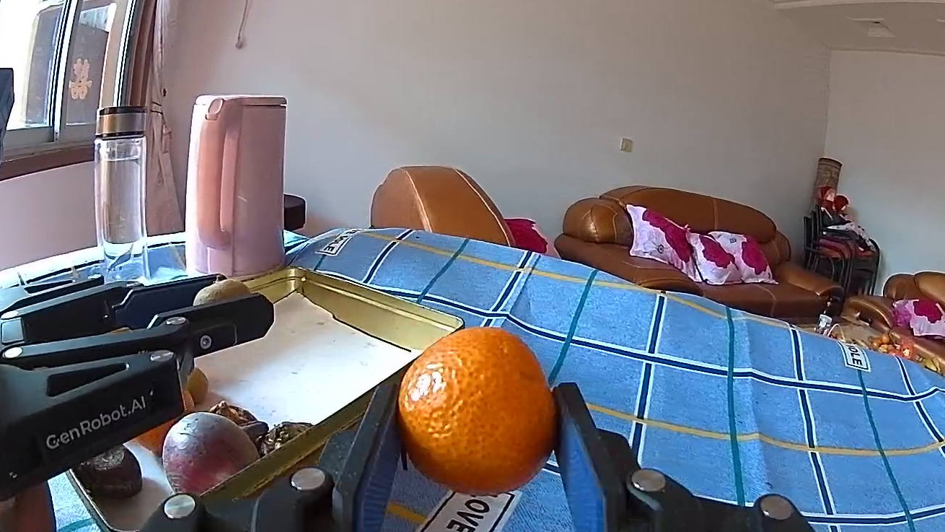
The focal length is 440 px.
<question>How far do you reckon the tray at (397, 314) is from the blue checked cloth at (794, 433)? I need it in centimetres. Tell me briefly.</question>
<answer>I get 35.2 cm.</answer>
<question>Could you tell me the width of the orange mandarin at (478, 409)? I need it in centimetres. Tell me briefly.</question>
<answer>Probably around 4.0 cm.</answer>
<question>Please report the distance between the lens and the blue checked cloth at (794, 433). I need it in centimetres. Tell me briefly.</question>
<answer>Close to 27.6 cm.</answer>
